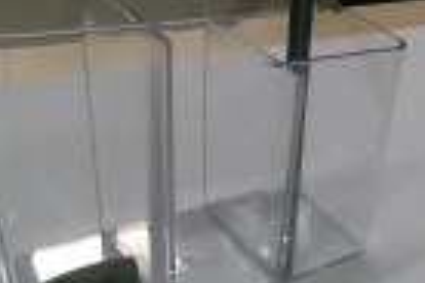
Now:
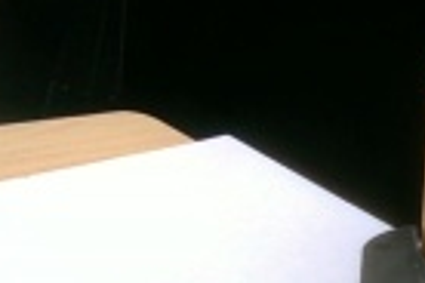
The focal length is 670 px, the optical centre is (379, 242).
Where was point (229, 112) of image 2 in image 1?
out of view
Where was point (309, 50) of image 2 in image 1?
out of view
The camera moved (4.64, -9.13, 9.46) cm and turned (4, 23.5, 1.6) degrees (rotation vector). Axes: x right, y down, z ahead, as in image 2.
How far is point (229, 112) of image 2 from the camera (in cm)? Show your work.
Same point in image 1: out of view, so can't triangulate
Depth by eye ≈ 141.4 cm
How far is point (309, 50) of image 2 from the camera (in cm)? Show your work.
Same point in image 1: out of view, so can't triangulate
Depth by eye ≈ 128.3 cm
